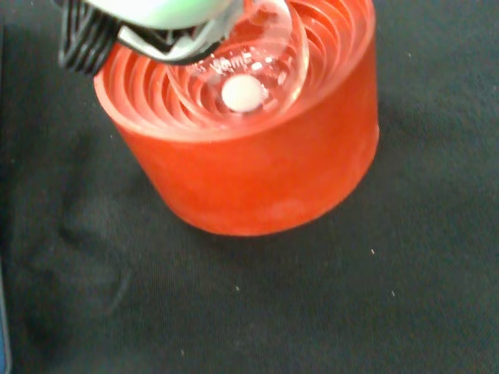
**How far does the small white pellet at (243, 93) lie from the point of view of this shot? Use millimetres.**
150 millimetres

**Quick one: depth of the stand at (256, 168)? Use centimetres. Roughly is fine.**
14 centimetres

